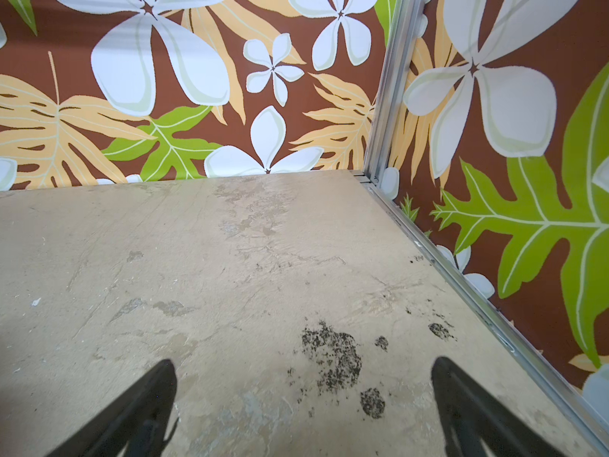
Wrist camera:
Of the two, pixel (589, 188) and pixel (332, 77), the one nearest the camera is pixel (589, 188).
In camera coordinates, pixel (254, 203) has a depth of 39.1cm.
Along the camera's viewing axis, pixel (554, 368) is 26.7cm out.
The depth of pixel (180, 396) is 18.5cm.
From the viewpoint of this photo, pixel (575, 129) is 23.0cm away.
